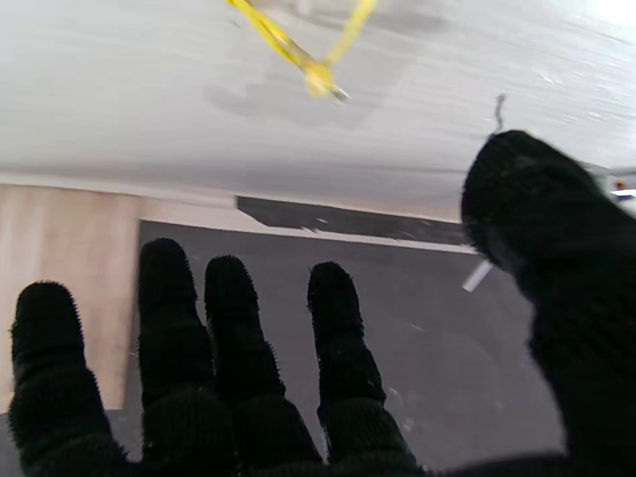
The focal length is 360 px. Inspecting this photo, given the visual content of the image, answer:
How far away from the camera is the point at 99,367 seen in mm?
493

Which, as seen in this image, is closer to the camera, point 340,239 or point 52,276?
point 52,276

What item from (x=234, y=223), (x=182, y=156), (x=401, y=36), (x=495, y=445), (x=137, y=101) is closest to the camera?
(x=401, y=36)

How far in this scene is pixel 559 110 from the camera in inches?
14.22

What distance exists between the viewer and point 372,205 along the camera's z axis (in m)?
0.703

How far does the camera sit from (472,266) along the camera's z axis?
0.781m

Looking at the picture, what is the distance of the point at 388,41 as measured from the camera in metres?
0.247

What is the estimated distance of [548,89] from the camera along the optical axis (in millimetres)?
324

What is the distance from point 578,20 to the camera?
24.0 centimetres

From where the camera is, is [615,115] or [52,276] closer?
[615,115]

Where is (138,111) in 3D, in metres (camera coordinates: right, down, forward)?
(-0.162, -0.115, 0.312)

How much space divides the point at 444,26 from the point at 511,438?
788mm

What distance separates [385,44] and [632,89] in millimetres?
235

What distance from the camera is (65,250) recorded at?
498 mm

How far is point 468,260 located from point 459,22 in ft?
2.015

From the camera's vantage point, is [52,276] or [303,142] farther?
[52,276]

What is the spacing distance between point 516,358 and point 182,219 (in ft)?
2.351

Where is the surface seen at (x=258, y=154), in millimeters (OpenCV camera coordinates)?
(-73, -101, 430)

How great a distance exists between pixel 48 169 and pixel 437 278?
2.231 ft

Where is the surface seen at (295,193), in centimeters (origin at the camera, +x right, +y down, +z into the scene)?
(-4.0, -7.4, 60.2)

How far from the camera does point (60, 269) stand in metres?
0.491

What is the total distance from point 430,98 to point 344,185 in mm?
259

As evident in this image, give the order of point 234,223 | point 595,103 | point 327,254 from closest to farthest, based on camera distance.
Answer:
point 595,103 < point 234,223 < point 327,254
